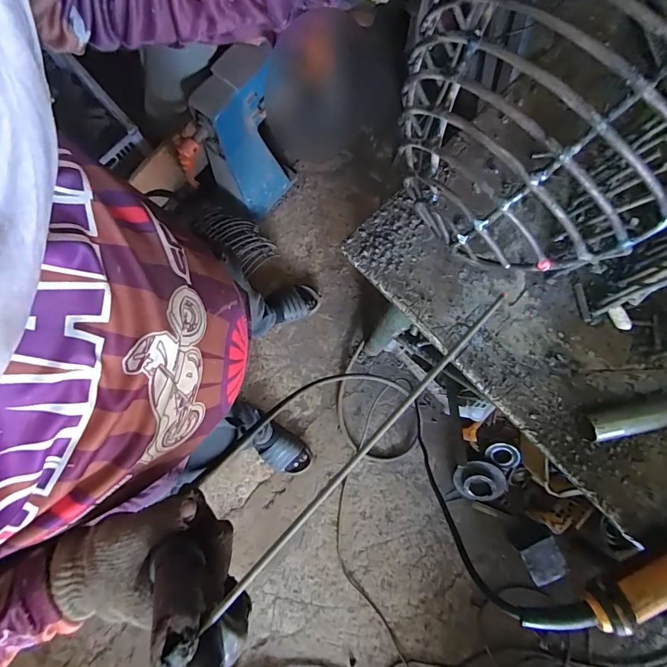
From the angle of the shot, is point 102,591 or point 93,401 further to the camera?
point 102,591

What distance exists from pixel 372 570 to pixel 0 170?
1.27 metres

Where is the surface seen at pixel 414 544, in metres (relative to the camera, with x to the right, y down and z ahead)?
(0.233, 0.610, 1.167)

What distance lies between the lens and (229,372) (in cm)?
33.2

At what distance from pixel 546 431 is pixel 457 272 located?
0.508ft

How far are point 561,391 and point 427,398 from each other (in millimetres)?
888

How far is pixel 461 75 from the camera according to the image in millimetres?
231

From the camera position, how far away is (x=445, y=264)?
0.36 meters

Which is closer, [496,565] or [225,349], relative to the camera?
[225,349]

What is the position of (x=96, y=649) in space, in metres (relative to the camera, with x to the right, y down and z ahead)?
(-0.681, 0.909, 1.163)

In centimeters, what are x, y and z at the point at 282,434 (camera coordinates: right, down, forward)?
(-15.0, 29.5, 118.8)

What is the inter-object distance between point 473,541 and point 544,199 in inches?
46.24

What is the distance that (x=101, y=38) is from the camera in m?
0.27

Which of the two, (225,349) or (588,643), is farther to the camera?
(588,643)

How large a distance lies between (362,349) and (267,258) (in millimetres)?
406

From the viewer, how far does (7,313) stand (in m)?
0.18

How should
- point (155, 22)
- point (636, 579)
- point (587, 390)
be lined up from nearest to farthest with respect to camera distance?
point (155, 22)
point (636, 579)
point (587, 390)

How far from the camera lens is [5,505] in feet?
0.69

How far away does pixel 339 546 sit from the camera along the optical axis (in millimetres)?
1179

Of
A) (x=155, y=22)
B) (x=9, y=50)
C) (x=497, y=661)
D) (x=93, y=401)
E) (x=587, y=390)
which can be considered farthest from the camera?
(x=497, y=661)

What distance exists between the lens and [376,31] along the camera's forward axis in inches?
55.18

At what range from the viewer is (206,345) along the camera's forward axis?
29.6cm

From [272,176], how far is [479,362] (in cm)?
107.1
